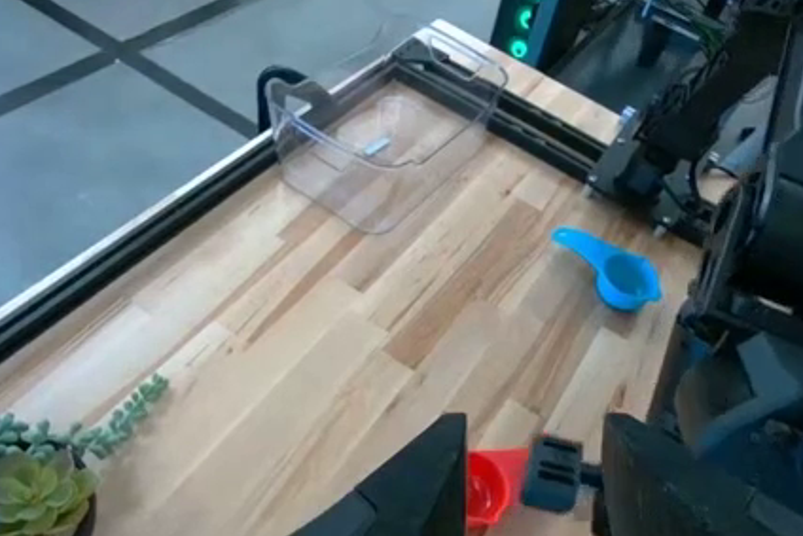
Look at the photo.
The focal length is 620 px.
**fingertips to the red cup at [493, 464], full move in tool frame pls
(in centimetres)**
You'd move 1 cm to the left, 22 cm down and 36 cm forward.

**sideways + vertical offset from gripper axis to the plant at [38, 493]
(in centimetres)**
The alignment correction needed for the plant at [38, 493] in the gripper frame is 29 cm to the left and 17 cm down.

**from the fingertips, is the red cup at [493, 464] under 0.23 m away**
no

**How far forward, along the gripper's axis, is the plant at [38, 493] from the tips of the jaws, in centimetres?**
I'd say 22 cm.

